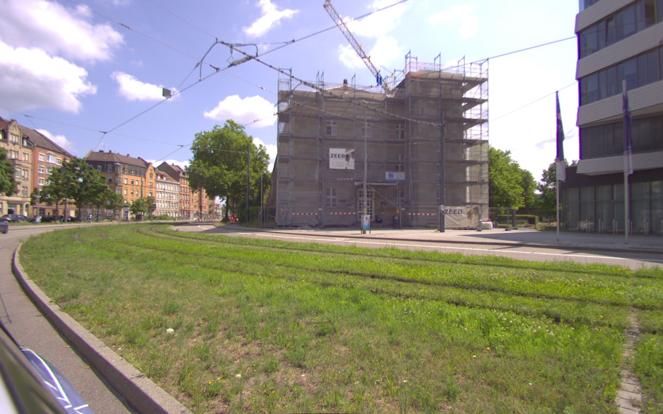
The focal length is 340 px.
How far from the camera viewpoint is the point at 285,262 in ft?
32.3

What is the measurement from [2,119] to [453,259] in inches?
3875

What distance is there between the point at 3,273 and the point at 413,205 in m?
30.4

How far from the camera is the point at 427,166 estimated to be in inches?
1340

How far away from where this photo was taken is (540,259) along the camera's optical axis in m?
11.5

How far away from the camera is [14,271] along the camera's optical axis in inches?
330

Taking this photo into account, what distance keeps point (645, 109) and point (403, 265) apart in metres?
24.9

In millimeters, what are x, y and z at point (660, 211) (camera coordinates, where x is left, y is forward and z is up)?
(-23698, 24433, -407)

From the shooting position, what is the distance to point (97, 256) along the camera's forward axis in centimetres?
1136

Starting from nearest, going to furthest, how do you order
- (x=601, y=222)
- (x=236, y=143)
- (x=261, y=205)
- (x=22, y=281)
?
(x=22, y=281) → (x=601, y=222) → (x=261, y=205) → (x=236, y=143)

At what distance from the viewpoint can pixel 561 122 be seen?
53.5ft

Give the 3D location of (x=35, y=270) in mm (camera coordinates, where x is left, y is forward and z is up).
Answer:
(6926, 8187, -1498)

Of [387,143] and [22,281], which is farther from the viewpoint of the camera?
[387,143]

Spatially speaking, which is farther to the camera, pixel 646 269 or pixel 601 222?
pixel 601 222

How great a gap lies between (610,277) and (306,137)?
2676 cm

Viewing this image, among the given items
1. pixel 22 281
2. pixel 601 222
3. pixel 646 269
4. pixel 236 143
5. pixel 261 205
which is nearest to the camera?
pixel 22 281

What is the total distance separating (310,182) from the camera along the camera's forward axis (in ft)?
105

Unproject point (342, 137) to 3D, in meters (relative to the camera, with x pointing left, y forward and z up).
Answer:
(-1.57, 34.14, 6.55)

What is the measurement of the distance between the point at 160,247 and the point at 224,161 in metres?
44.1

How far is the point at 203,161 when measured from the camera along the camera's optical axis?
57.9m

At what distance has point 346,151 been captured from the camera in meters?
32.6

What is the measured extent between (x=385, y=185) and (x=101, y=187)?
55999 mm

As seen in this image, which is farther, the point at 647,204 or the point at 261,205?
the point at 261,205
